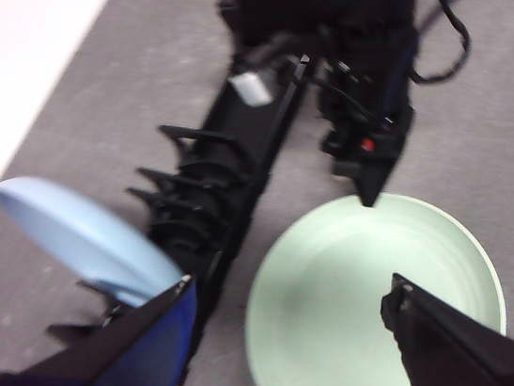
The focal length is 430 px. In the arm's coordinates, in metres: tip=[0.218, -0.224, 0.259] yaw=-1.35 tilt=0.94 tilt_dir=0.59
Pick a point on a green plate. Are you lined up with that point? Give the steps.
Green plate: at (326, 366)
Where the gripper would land if it went straight down: (438, 376)
Gap right in the picture ≈ -0.087 m
Gap up in the picture ≈ 0.011 m
Picture right, in the arm's axes = (cos(yaw), sin(yaw)) = (cos(-1.35), sin(-1.35)) = (0.219, -0.976)
Picture up, in the arm's axes = (-sin(yaw), cos(yaw)) = (0.976, 0.219)
Move = gap right × picture right + gap up × picture up = -0.087 × (0.219, -0.976) + 0.011 × (0.976, 0.219) = (-0.008, 0.087) m
New position = tip + move = (0.218, -0.224) + (-0.008, 0.087) = (0.210, -0.137) m
Distance to move = √((-0.008)² + 0.087²) = 0.087 m
Lined up (within 0.02 m)? 0.087 ≥ 0.02, so no
